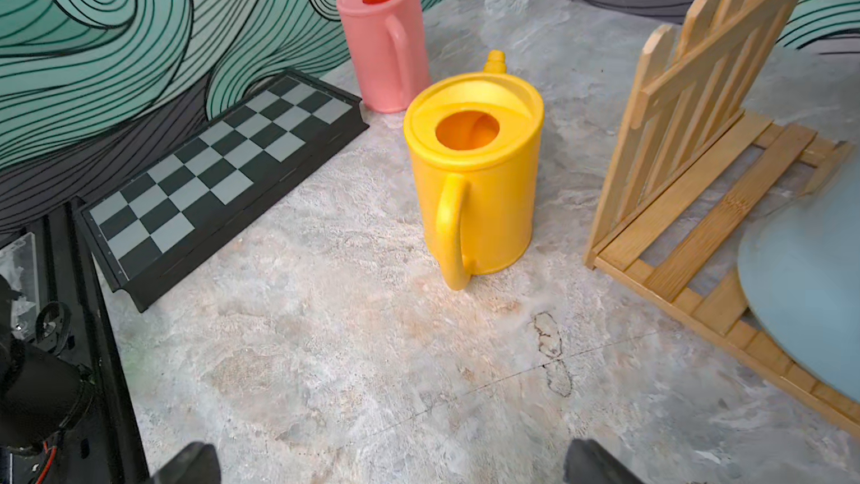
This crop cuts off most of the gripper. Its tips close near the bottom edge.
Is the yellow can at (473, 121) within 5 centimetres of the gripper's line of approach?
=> No.
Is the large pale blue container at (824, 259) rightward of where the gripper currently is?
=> Yes.
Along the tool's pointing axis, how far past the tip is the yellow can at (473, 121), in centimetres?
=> 21.7 centimetres.
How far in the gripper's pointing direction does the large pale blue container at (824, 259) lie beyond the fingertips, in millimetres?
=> 106 millimetres.
